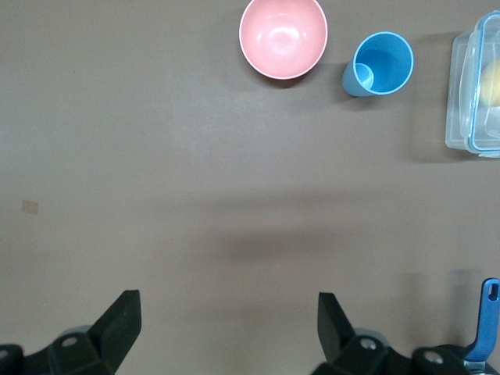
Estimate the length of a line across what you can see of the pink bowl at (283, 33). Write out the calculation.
Actual size: about 13.4 cm
Opposite edges: (240, 39), (326, 39)
Size in the image = 326 - 240 = 86 px
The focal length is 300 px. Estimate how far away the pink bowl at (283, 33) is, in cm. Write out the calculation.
Depth = focal length * actual size / size in the image = 300 * 13.4 / 86 = 46.7 cm
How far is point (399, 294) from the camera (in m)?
0.57
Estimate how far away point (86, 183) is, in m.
0.55
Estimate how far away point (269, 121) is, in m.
0.53
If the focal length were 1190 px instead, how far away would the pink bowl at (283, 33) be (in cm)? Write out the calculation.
Depth = focal length * actual size / size in the image = 1190 * 13.4 / 86 = 185.4 cm
